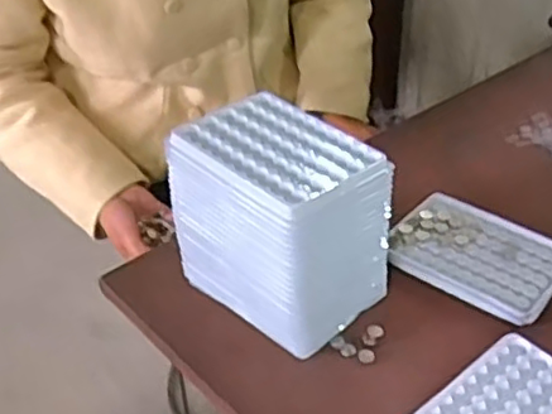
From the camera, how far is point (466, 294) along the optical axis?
1.836ft

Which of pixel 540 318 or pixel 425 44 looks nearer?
pixel 540 318

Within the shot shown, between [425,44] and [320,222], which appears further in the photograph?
[425,44]

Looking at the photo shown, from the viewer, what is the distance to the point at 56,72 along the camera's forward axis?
97.4cm

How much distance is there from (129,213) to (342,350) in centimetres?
40.3

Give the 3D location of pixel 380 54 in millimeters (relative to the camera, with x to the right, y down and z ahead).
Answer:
(204, -297, 1483)

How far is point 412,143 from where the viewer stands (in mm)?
769

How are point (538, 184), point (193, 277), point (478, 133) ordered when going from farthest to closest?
1. point (478, 133)
2. point (538, 184)
3. point (193, 277)

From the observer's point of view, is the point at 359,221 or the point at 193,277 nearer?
the point at 359,221

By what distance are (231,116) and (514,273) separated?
0.794 ft

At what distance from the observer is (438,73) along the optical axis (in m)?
1.400

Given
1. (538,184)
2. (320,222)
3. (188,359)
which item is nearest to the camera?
(320,222)

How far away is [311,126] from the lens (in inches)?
20.59

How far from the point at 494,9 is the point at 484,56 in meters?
0.088

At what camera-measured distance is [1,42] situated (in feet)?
2.888

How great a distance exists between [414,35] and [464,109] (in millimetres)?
668

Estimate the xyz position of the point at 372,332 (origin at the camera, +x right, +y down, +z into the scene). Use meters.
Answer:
(0.067, 0.088, 0.533)

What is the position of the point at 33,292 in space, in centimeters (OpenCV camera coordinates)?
(-52.3, 18.4, 167.7)

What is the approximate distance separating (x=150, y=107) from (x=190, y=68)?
0.245 feet

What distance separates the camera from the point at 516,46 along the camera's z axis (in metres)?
1.239

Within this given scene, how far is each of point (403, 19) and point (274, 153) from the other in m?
0.996

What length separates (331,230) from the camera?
47.4cm

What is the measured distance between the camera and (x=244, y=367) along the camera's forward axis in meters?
0.512
